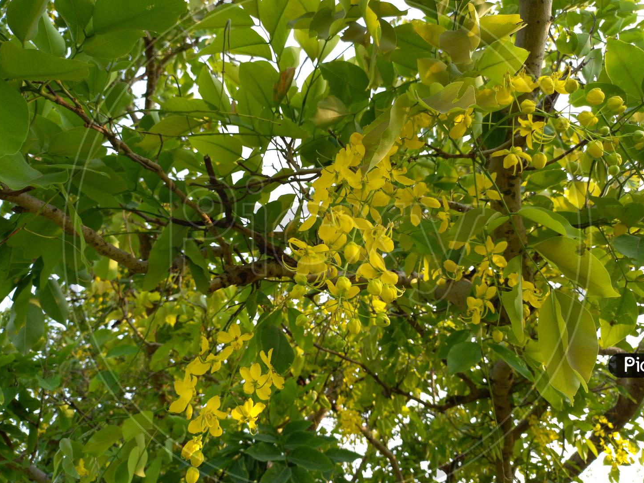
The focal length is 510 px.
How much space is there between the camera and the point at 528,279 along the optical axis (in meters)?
0.81

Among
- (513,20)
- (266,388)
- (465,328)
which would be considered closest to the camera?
(513,20)

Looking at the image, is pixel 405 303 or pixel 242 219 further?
pixel 405 303

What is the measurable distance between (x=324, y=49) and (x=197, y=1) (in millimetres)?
322

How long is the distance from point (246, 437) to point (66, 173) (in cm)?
74

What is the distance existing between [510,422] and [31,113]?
1412mm

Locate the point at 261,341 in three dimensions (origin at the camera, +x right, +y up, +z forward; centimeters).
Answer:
(-9, -14, 74)

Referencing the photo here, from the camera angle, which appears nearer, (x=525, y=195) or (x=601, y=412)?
(x=525, y=195)

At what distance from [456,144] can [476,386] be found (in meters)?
1.20

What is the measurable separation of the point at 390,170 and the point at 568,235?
0.18 m

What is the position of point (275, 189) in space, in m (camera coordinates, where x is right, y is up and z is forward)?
(-0.08, 0.09, 0.84)

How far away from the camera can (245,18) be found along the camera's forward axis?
63 centimetres

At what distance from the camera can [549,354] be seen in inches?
19.5

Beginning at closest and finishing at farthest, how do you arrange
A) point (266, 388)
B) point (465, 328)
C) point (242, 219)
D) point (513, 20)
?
point (513, 20) < point (266, 388) < point (242, 219) < point (465, 328)

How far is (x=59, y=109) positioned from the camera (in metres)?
0.81

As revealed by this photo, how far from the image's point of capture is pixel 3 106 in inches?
16.2

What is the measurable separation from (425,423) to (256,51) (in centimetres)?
179

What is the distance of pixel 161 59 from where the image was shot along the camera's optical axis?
1999mm

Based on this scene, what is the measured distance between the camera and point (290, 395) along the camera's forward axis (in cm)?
120

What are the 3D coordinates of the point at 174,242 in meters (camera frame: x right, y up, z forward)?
(-0.22, 0.00, 0.76)

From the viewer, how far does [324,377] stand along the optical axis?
6.63ft

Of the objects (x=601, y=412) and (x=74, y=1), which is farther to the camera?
(x=601, y=412)

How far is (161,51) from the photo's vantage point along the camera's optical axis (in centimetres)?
217
